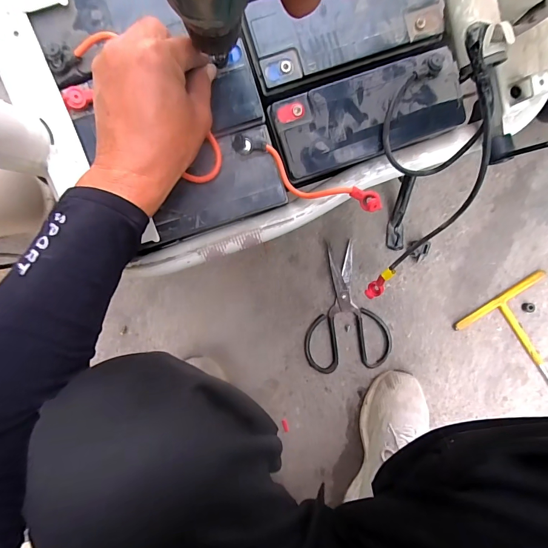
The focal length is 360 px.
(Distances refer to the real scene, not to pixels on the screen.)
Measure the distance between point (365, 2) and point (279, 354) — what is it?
1.572 feet

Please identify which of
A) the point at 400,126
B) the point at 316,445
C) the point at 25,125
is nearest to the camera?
the point at 25,125

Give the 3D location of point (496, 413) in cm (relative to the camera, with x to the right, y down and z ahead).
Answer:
(37.4, 23.4, 60.8)

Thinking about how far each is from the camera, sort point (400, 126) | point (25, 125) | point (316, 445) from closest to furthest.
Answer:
point (25, 125) < point (400, 126) < point (316, 445)

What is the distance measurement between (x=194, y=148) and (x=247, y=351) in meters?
0.398

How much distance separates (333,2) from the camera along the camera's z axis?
32.0 centimetres

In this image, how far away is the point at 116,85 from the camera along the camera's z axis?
0.241 metres

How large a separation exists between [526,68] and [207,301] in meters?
0.503

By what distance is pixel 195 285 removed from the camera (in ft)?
1.966

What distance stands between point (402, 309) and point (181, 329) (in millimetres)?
375

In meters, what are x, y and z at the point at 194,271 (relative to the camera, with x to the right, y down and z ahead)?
(-0.131, -0.004, 0.599)

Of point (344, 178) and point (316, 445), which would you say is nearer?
point (344, 178)

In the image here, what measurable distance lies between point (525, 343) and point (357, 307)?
29.3cm

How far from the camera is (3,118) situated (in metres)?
0.278

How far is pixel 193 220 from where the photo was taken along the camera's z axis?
1.120 feet

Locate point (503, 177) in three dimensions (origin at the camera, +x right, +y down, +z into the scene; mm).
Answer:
(397, -167, 625)

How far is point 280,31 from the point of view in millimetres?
320

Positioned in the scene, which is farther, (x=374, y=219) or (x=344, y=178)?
(x=374, y=219)

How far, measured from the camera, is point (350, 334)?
61.1cm

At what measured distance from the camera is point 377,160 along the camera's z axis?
0.368 m

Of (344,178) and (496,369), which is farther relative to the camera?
(496,369)

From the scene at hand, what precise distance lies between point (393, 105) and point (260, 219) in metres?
0.164

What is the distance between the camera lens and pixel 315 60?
326 mm
